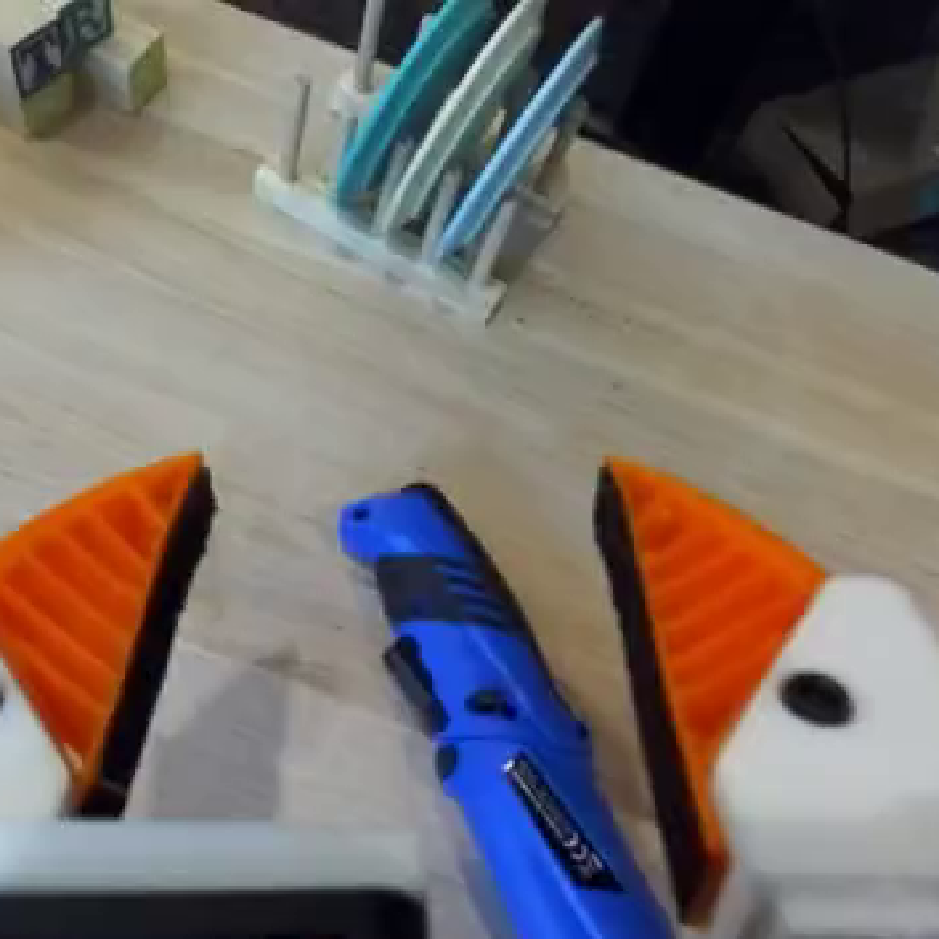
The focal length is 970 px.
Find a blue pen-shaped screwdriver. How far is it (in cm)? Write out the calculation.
Position in the image: (494, 720)
Endpoints: (435, 762), (566, 705)
Span in the image = √((566 − 435)² + (762 − 705)²) = 143 px
Real span ≈ 5.0 cm
Depth = focal length × real span ÷ span in the image = 970 × 5.0 ÷ 143 = 33.9 cm
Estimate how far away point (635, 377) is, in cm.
44.7
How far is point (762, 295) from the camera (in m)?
0.479
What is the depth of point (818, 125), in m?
1.612
